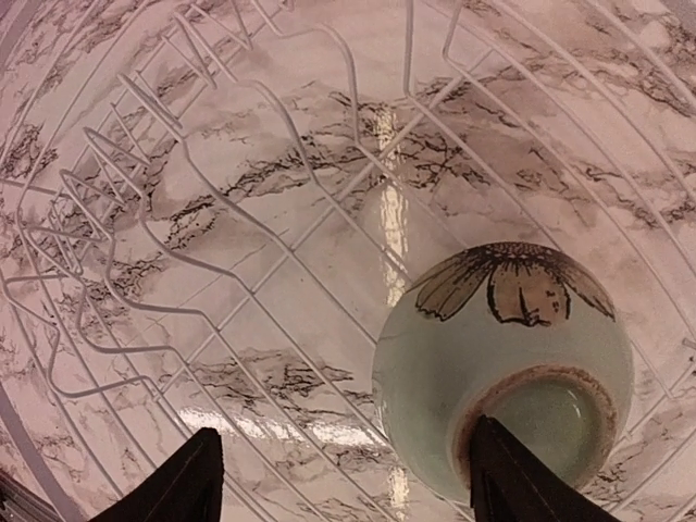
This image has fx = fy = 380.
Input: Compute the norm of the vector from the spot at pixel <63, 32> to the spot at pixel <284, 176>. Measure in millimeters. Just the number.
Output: 332
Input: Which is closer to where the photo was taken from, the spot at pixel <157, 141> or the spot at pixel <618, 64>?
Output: spot at pixel <618, 64>
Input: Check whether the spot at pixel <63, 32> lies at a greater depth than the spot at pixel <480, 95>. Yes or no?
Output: Yes
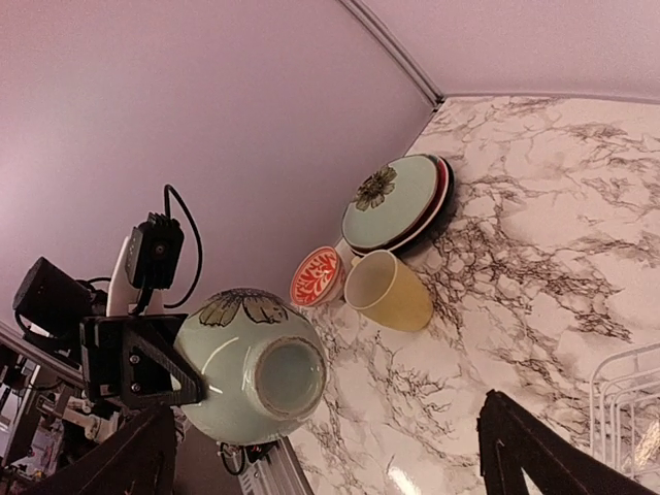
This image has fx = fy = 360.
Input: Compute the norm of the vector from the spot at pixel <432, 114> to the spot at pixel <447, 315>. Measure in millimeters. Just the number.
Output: 515
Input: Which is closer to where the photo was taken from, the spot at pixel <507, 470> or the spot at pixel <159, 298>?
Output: spot at pixel <507, 470>
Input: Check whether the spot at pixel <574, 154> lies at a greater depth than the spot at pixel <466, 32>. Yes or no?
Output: No
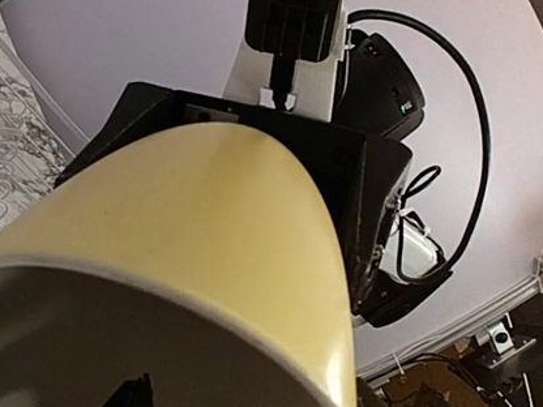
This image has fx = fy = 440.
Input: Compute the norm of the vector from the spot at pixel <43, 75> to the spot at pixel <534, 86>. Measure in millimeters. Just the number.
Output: 956
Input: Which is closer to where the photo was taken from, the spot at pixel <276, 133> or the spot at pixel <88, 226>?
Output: spot at pixel <88, 226>
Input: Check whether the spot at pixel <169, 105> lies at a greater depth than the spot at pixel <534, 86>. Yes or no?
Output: No
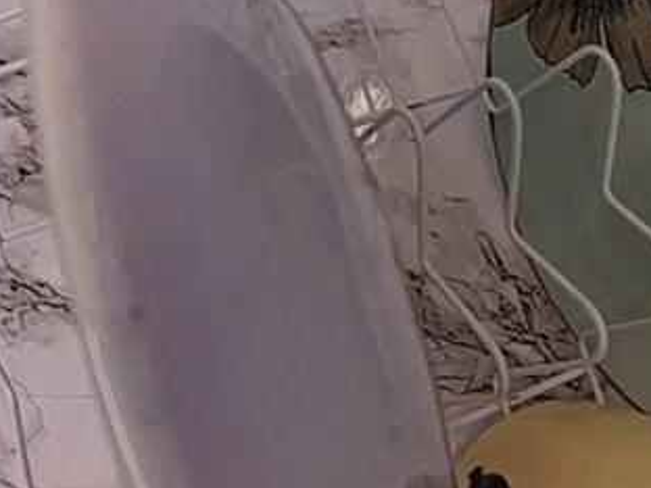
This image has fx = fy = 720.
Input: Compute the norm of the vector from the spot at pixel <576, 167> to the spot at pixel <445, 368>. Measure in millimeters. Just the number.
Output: 91
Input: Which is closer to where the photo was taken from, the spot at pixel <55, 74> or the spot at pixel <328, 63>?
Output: spot at pixel <55, 74>
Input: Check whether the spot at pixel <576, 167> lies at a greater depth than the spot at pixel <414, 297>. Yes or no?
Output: No
